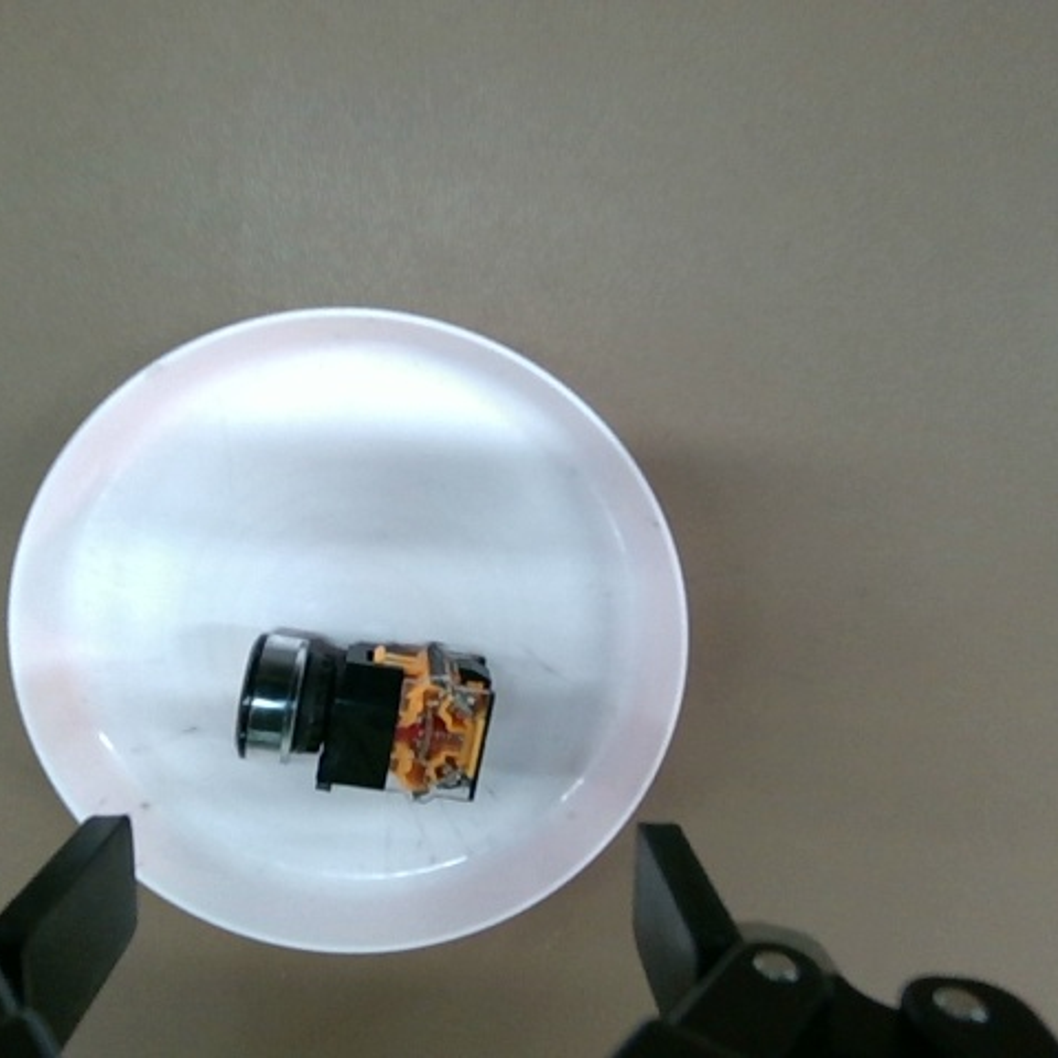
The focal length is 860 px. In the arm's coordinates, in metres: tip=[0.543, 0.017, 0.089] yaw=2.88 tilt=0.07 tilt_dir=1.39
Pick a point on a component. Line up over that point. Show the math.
Component: at (391, 715)
Going straight down, the gripper lands at: (403, 715)
Offset right in the image ≈ -0.003 m
Offset up in the image ≈ 0.000 m
Image right, in the arm's axes = (cos(yaw), sin(yaw)) = (cos(2.88), sin(2.88)) = (-0.966, 0.259)
Image up, in the arm's axes = (-sin(yaw), cos(yaw)) = (-0.259, -0.966)
Move = offset right * image right + offset up * image up = -0.003 * (-0.966, 0.259) + 0.000 * (-0.259, -0.966) = (0.003, -0.001) m
Target = tip + move = (0.543, 0.017) + (0.003, -0.001) = (0.546, 0.016) m
Distance to move = sqrt(0.003^2 + (-0.001)^2) = 0.003 m
Lined up before moving (within 0.02 m)? 0.003 < 0.02, so yes
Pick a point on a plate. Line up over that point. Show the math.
Plate: at (351, 474)
Going straight down, the gripper lands at: (403, 715)
Offset right in the image ≈ -0.014 m
Offset up in the image ≈ 0.060 m
Image right, in the arm's axes = (cos(yaw), sin(yaw)) = (cos(2.88), sin(2.88)) = (-0.966, 0.259)
Image up, in the arm's axes = (-sin(yaw), cos(yaw)) = (-0.259, -0.966)
Move = offset right * image right + offset up * image up = -0.014 * (-0.966, 0.259) + 0.060 * (-0.259, -0.966) = (-0.002, -0.062) m
Target = tip + move = (0.543, 0.017) + (-0.002, -0.062) = (0.541, -0.045) m
Distance to move = sqrt((-0.002)^2 + (-0.062)^2) = 0.062 m
Lined up before moving (within 0.02 m)? 0.062 >= 0.02, so no
